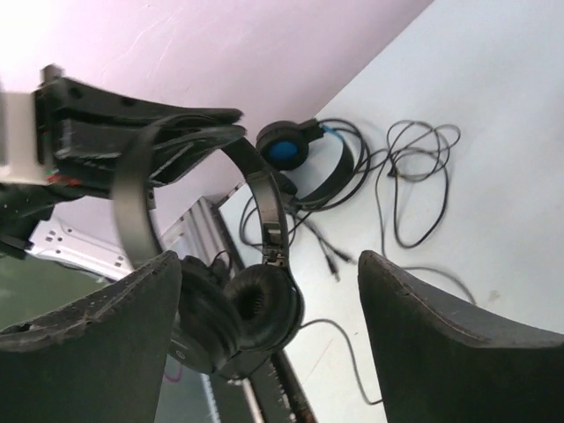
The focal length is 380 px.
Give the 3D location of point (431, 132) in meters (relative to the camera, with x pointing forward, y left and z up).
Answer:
(0.598, -0.233, 0.123)

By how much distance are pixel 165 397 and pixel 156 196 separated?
425 millimetres

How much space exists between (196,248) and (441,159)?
50.9 centimetres

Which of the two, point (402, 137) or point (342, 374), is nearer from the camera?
point (342, 374)

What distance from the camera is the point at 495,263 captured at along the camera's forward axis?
453 millimetres

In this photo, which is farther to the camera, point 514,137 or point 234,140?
point 514,137

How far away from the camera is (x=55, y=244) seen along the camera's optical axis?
0.54 metres

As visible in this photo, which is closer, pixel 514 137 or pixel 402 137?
pixel 514 137

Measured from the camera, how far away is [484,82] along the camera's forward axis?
0.59 m

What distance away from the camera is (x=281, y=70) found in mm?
793

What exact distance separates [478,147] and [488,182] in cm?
6.2

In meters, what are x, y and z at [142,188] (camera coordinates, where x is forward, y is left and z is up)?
(0.199, 0.074, 0.012)

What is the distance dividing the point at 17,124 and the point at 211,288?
147 millimetres

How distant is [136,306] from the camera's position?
0.322ft

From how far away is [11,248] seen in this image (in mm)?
517

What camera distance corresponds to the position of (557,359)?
46 millimetres

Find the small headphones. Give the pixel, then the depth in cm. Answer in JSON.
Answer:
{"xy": [287, 148], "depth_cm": 70.9}

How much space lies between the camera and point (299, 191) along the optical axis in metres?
0.71
